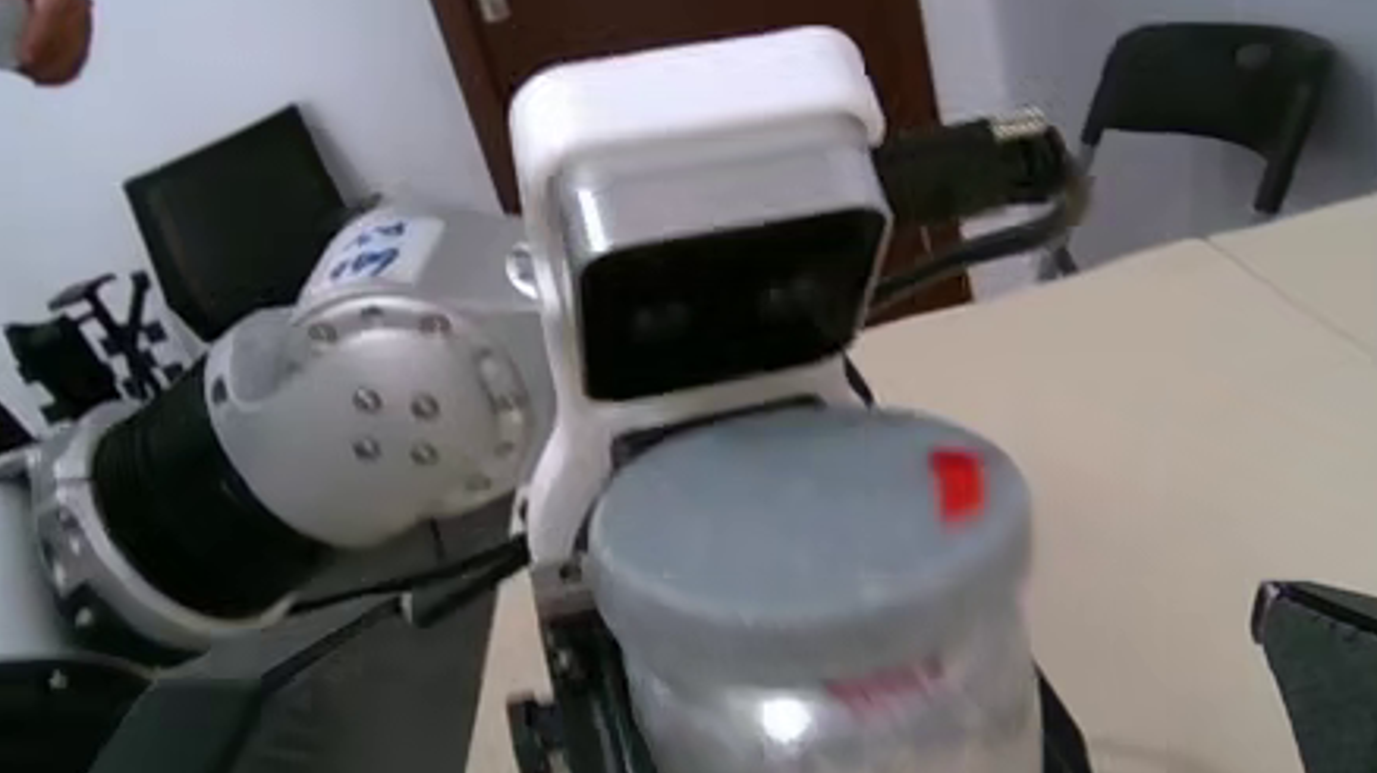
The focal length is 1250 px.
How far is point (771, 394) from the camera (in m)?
0.183
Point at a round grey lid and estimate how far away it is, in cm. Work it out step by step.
Location: (796, 545)
Edges: (589, 546), (1029, 546)
Size in pixels = 1029 - 589 = 440 px
Physical size: about 4.7 cm
Depth = focal length * physical size / size in pixels = 1250 * 4.7 / 440 = 13.4 cm
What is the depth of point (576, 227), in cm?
14.7
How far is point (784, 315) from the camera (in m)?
0.166
